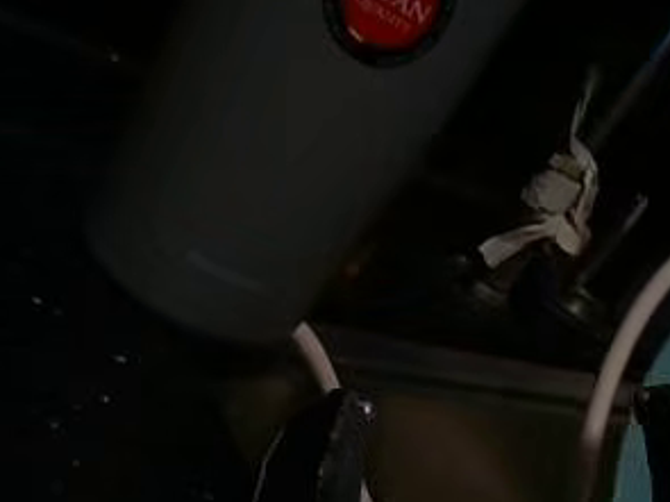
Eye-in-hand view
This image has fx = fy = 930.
### What is the true 3D distance from the grey tumbler at x=330, y=44 to pixel x=137, y=378? Roughly is fine.
15 cm

### what depth is the grey tumbler at x=330, y=44 at
Roughly is fine.
36 cm

### what depth is pixel x=137, y=378 at
Roughly is fine.
36 cm

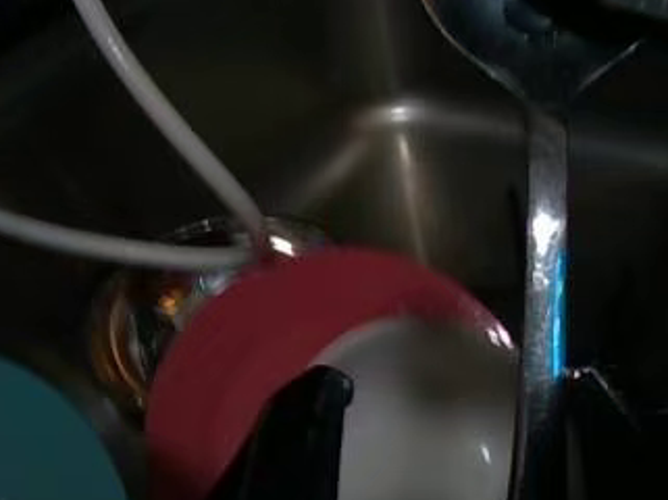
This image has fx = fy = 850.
### What is the true 3D distance from pixel x=7, y=121 to the spoon handle at x=542, y=301? Roughly is fine.
41 cm

### what depth is the spoon handle at x=542, y=301 at
Roughly is fine.
11 cm

### what depth is pixel x=240, y=405 at
Roughly is fine.
42 cm

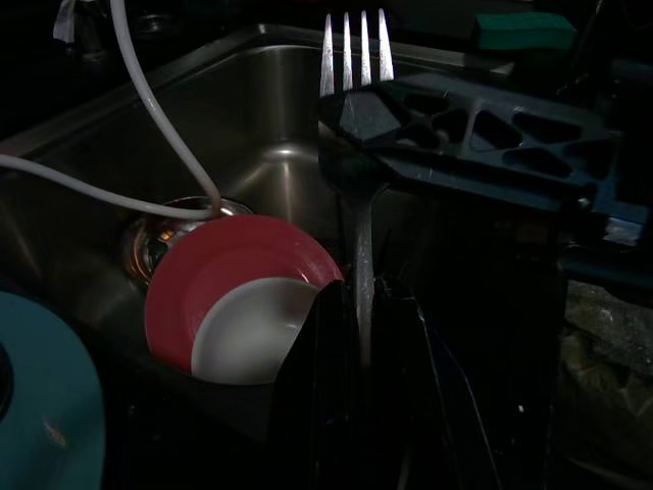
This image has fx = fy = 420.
### What is the true 3D distance from pixel x=478, y=428 to the red plate at x=241, y=265? Roughly is fine.
40 cm

### what depth is the red plate at x=241, y=265 at
Roughly is fine.
44 cm

### what depth is pixel x=6, y=458 at
Roughly is fine.
16 cm

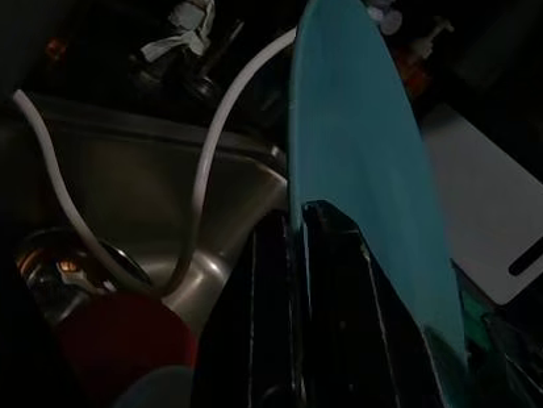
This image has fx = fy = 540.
### What is the true 3D distance from pixel x=90, y=175 to pixel x=34, y=223? Roughly is fine.
7 cm

### what depth is pixel x=168, y=115 at
Roughly is fine.
60 cm

### what depth is the plate at x=359, y=136 at
Roughly is fine.
21 cm

